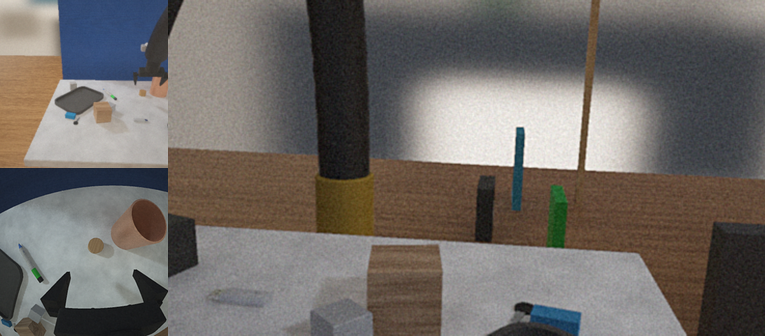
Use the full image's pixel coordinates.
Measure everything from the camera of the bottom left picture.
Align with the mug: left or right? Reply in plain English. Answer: Should be right.
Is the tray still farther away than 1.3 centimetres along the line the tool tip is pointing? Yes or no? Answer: Yes
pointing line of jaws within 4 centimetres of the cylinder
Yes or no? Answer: Yes
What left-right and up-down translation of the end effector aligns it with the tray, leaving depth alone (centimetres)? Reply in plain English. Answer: 29 centimetres to the left and 8 centimetres down, then it's aligned.
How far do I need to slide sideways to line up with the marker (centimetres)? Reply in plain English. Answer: It comes to 17 centimetres to the left.
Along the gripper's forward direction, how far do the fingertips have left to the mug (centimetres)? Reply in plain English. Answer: Roughly 9 centimetres ahead of the tips.
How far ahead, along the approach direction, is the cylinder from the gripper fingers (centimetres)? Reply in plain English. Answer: It's 8 centimetres.
